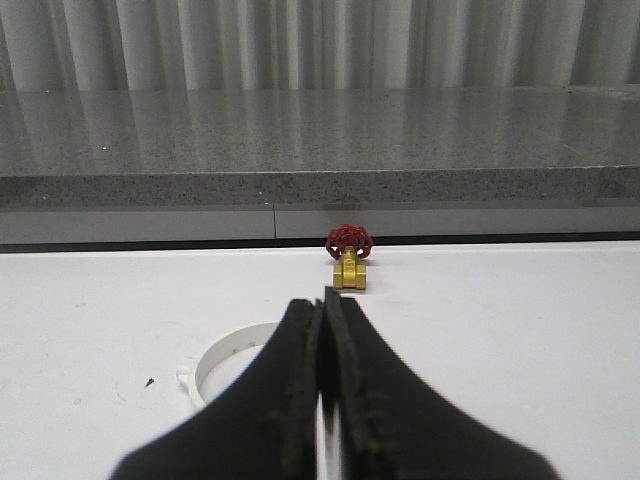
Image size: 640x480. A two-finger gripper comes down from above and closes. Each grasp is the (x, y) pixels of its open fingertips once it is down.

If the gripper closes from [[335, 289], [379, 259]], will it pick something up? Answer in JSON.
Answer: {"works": true}

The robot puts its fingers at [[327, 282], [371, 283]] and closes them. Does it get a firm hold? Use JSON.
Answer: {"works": true}

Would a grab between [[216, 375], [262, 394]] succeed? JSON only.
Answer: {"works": false, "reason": "misses"}

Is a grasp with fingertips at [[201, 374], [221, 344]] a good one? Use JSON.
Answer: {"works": false, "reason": "finger_hits_object"}

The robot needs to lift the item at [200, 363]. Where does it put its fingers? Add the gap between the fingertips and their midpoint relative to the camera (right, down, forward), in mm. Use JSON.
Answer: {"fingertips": [[194, 352], [229, 365]], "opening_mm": 37, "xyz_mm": [-90, 116, 404]}

